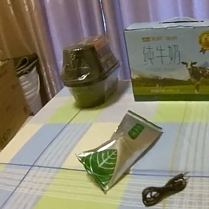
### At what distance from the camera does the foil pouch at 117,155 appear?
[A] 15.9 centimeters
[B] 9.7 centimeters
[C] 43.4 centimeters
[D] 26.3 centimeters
[C] 43.4 centimeters

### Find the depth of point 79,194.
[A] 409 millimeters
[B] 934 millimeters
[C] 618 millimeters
[A] 409 millimeters

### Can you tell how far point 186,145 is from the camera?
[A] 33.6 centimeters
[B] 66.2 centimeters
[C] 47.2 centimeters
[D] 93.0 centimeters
[C] 47.2 centimeters

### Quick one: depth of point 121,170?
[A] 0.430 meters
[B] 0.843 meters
[A] 0.430 meters

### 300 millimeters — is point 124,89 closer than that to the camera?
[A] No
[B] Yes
[A] No

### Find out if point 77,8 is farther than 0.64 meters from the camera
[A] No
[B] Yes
[B] Yes

